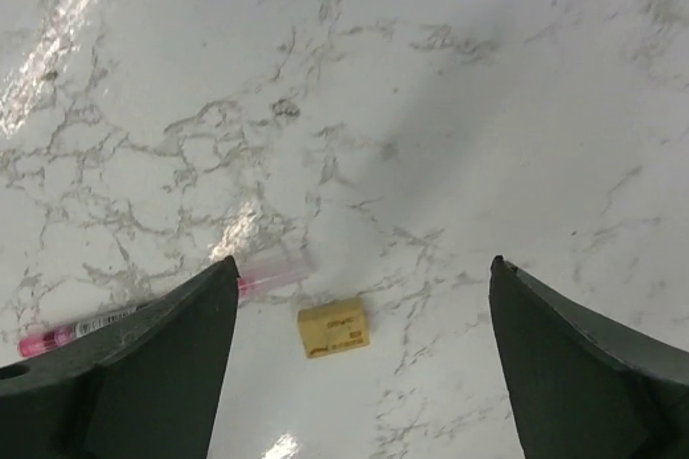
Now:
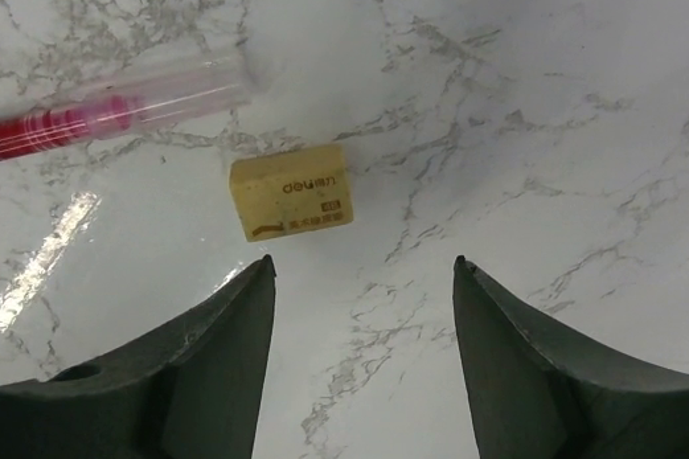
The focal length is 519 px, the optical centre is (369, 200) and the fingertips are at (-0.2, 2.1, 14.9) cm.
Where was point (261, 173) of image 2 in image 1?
[314, 316]
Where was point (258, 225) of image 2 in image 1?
[313, 348]
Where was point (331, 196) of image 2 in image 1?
[355, 328]
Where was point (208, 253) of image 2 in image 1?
[285, 366]
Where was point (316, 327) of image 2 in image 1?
[352, 425]
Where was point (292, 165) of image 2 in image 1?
[332, 311]
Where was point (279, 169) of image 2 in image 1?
[325, 314]
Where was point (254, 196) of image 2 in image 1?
[310, 330]
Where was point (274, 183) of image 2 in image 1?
[322, 322]
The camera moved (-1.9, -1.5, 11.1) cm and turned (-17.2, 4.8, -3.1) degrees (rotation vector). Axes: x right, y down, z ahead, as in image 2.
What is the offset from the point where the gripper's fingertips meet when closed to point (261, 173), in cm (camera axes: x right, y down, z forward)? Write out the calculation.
Same point in image 1: (314, 316)
Lens distortion: small
With the camera's turn undone = (314, 316) rotated by (17.2, -4.8, 3.1) degrees = (269, 154)
Disparity in y = 154 - 173 = -19 px
Pixels from centre = 154 - 200 = -46 px
Depth = (focal length * move down - pixels from centre * move ahead) / disparity = (519 * (-1.5) - (-46) * 11.1) / (-19) = (-778.5 - (-510.6)) / (-19) = -267.9 / (-19) = 14.1 cm
Right of the camera = (x - centre x) * depth / focal length = (261 - 369) * 14.1 / 519 = -2.9 cm
Down from the camera = (y - centre y) * depth / focal length = (173 - 200) * 14.1 / 519 = -0.7 cm
From the fingertips = (right, down, depth) - fingertips = (-2.9, -0.7, 14.1) - (-0.2, 2.1, 14.9) = (-2.7, -2.8, -0.8) cm
Would the fingertips close on that exact spot? no
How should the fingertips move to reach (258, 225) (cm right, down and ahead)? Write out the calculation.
Same point in image 1: (313, 348)
Lens distortion: small
With the camera's turn undone = (313, 348) rotated by (17.2, -4.8, 3.1) degrees = (268, 185)
Disparity in y = 185 - 225 = -40 px
Pixels from centre = 185 - 200 = -15 px
Depth = (focal length * move down - pixels from centre * move ahead) / disparity = (519 * (-1.5) - (-15) * 11.1) / (-40) = (-778.5 - (-166.5)) / (-40) = -612 / (-40) = 15.3 cm
Right of the camera = (x - centre x) * depth / focal length = (258 - 369) * 15.3 / 519 = -3.3 cm
Down from the camera = (y - centre y) * depth / focal length = (225 - 200) * 15.3 / 519 = 0.7 cm
From the fingertips = (right, down, depth) - fingertips = (-3.3, 0.7, 15.3) - (-0.2, 2.1, 14.9) = (-3.1, -1.4, 0.4) cm
Would the fingertips close on that exact spot? maybe
